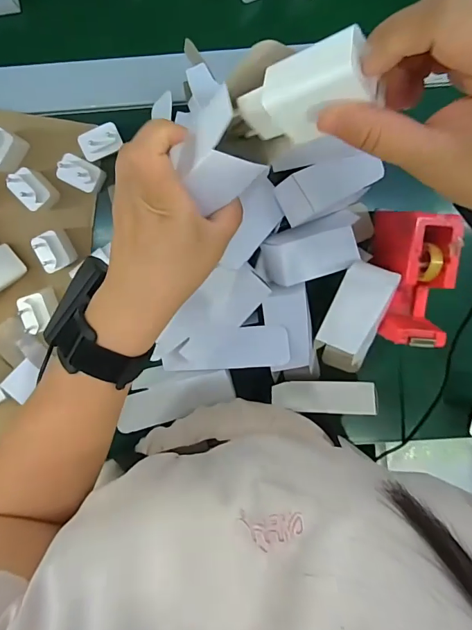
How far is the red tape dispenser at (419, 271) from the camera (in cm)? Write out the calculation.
Opposite edges: (418, 211), (418, 347)
Physical span ≈ 14.1 cm
Apparent span = 347 − 211 = 136 px
Focal length ≈ 400 px
Distance = focal length × physical span ÷ apparent span = 400 × 14.1 ÷ 136 = 41.5 cm
